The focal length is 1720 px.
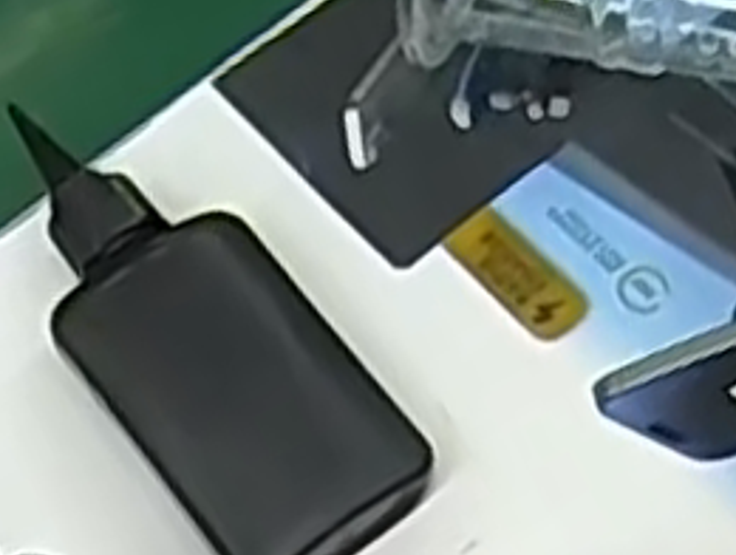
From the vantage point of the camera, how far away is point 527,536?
40.8cm

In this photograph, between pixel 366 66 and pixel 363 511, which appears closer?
pixel 363 511

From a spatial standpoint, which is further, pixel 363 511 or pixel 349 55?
pixel 349 55

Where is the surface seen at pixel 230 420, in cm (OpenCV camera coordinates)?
(-3.3, 3.4, 41.1)

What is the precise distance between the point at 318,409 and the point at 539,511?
0.059 metres

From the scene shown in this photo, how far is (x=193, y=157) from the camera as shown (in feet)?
1.487

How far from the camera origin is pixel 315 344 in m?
0.421

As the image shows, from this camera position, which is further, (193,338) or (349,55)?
(349,55)

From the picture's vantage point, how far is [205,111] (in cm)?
46.2

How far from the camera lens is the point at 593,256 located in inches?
17.27

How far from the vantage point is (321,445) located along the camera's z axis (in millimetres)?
408

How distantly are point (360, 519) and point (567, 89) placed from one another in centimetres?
13.5

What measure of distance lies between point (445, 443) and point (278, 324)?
0.166 feet

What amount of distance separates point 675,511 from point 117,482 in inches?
5.36

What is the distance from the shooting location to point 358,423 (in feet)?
1.348

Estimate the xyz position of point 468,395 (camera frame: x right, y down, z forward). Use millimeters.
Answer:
(25, 29, 424)

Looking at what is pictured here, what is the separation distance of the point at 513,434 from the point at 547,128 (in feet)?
0.289

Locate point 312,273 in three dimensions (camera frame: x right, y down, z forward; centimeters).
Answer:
(-1.4, -0.1, 43.8)

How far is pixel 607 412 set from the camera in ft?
1.375

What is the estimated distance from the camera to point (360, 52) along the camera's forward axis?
1.544ft

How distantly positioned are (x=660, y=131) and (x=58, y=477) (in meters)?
0.180
